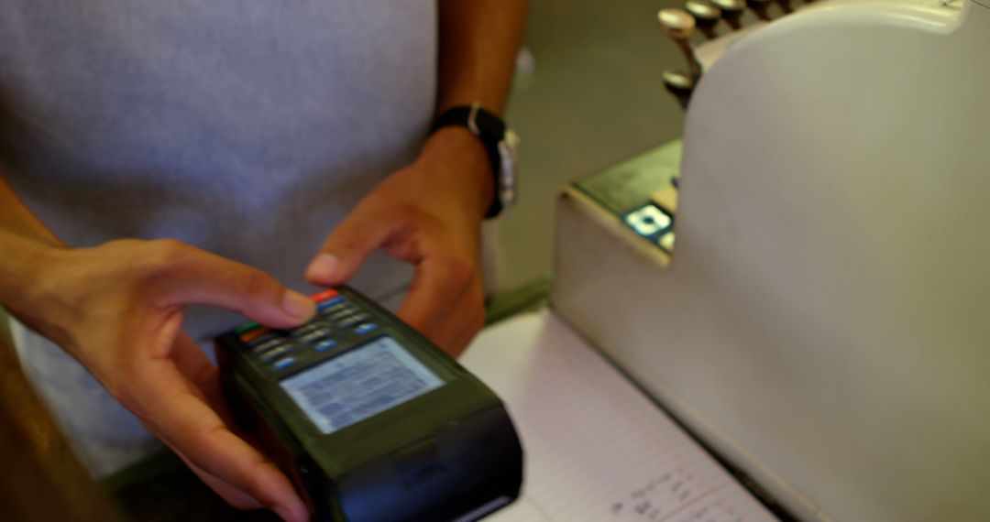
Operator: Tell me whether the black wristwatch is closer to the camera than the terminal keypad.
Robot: No.
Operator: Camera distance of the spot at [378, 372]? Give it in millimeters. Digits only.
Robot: 575
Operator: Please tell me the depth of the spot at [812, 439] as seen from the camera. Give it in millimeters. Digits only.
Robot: 624
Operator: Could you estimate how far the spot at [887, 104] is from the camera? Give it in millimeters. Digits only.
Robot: 537
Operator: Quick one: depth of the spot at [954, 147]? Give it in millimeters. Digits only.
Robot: 523
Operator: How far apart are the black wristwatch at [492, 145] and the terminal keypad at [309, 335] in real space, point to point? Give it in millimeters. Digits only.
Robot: 220
